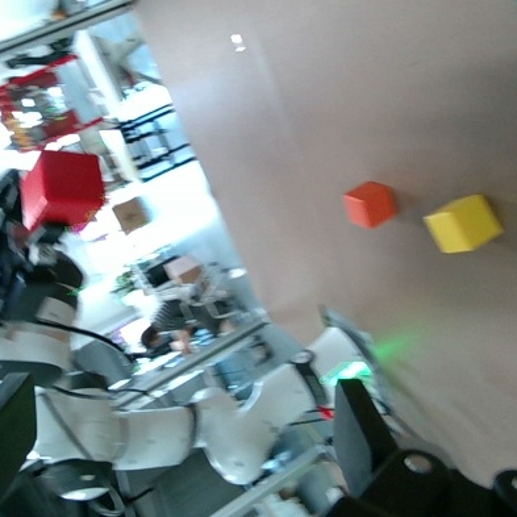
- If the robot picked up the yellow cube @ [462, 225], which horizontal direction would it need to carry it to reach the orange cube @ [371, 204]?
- Left
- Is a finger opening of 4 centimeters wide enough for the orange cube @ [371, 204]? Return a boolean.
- False
